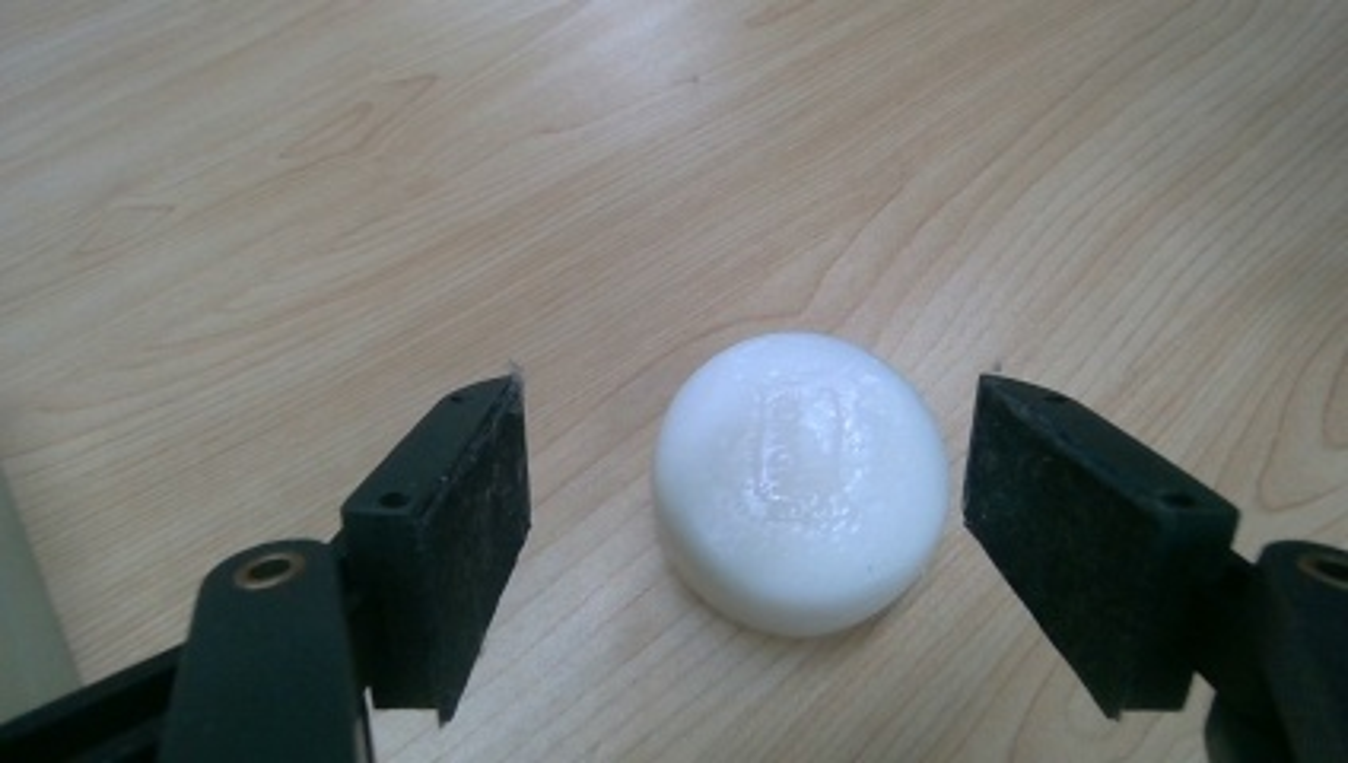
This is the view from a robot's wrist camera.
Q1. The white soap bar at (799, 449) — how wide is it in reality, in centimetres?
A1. 6.0 cm.

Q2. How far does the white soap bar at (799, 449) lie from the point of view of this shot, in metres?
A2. 0.144 m.

